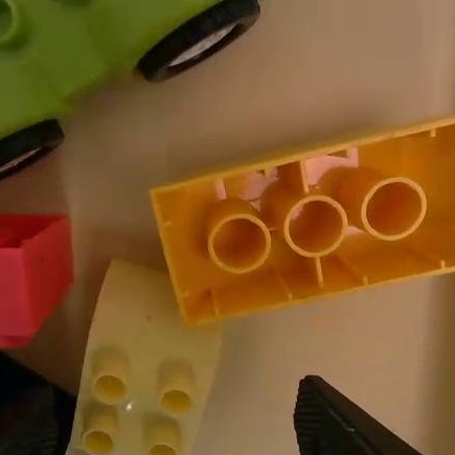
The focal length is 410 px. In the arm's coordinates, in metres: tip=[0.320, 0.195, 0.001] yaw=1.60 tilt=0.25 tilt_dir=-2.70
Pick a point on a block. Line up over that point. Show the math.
Block: at (280, 230)
Where the gripper would land: (177, 397)
Error right in the picture ≈ 0.022 m
Error up in the picture ≈ 0.040 m
Picture right, in the arm's axes = (cos(yaw), sin(yaw)) = (cos(1.60), sin(1.60)) = (-0.029, 1.000)
Picture up, in the arm's axes = (-sin(yaw), cos(yaw)) = (-1.000, -0.029)
Move = error right * picture right + error up * picture up = 0.022 * (-0.029, 1.000) + 0.040 * (-1.000, -0.029) = (-0.041, 0.021) m
Goal = tip + move = (0.320, 0.195) + (-0.041, 0.021) = (0.279, 0.216) m
Length of the move = sqrt((-0.041)^2 + 0.021^2) = 0.046 m
Lined up already (within 0.02 m)? 0.046 >= 0.02, so no
